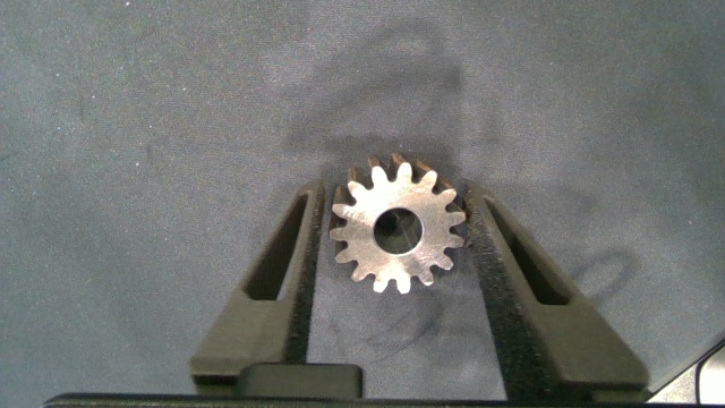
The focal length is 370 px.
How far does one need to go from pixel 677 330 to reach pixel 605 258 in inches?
2.04

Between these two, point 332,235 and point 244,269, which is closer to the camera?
point 332,235

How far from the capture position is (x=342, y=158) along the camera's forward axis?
0.133 metres

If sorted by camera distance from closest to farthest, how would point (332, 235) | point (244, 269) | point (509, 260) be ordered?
1. point (509, 260)
2. point (332, 235)
3. point (244, 269)

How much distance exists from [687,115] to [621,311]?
8.2 cm

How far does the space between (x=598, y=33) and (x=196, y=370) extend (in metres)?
0.154

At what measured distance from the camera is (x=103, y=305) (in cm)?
14.3

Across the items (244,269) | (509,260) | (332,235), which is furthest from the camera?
(244,269)

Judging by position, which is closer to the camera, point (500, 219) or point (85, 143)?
point (500, 219)

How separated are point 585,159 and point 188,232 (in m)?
0.152

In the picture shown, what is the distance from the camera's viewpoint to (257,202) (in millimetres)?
136

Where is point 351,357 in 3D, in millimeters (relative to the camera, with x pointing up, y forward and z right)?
(-65, 155, -5)

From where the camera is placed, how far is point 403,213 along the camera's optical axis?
0.413 feet

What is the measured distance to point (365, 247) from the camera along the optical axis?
11.6cm

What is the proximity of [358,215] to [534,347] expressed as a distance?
0.060m

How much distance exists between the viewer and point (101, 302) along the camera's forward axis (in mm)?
143

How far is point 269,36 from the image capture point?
12.2cm

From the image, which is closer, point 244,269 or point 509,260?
point 509,260

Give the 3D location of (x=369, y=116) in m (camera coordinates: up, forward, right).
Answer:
(0.031, 0.129, 0.003)

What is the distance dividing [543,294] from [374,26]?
0.096 meters

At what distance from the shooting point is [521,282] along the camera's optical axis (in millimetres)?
83

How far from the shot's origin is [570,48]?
4.98 inches

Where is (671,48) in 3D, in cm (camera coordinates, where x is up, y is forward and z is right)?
(5.5, 12.8, 10.8)
